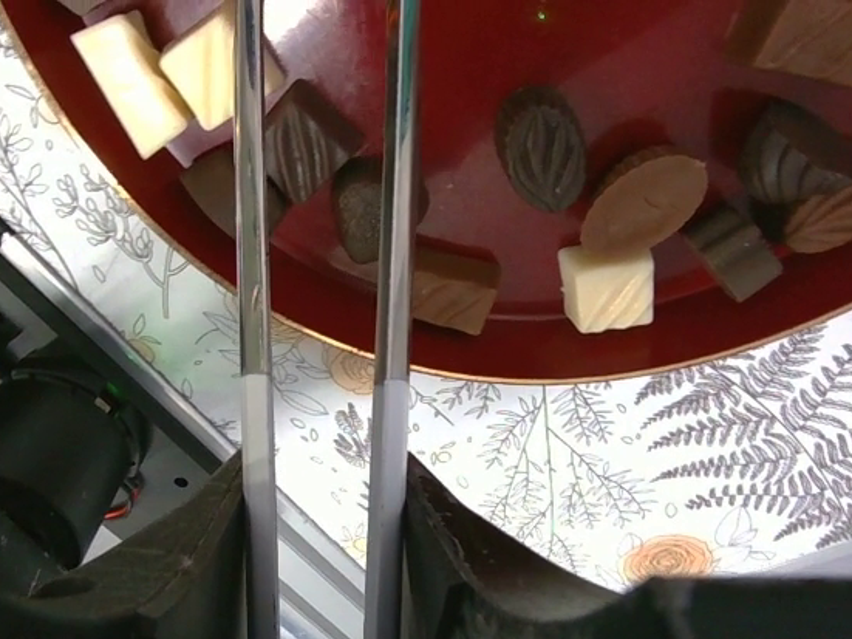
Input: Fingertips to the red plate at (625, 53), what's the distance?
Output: Roughly 14.0 centimeters.
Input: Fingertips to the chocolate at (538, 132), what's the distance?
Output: Roughly 10.9 centimeters.
